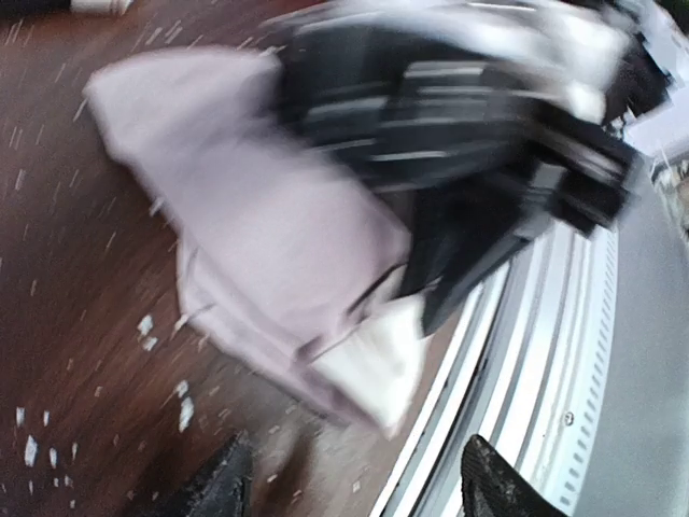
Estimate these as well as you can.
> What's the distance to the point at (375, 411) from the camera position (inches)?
The z-distance from the camera to the point at (375, 411) is 4.9 inches.
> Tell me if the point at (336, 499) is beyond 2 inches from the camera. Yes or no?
Yes
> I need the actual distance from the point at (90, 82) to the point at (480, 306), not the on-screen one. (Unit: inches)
The point at (480, 306) lies at a distance from the point at (90, 82) of about 10.6 inches.
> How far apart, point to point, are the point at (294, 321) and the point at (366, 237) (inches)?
The point at (366, 237) lies at a distance from the point at (294, 321) of about 2.2 inches.
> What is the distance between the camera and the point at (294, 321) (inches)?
The distance between the lens and the point at (294, 321) is 5.9 inches.
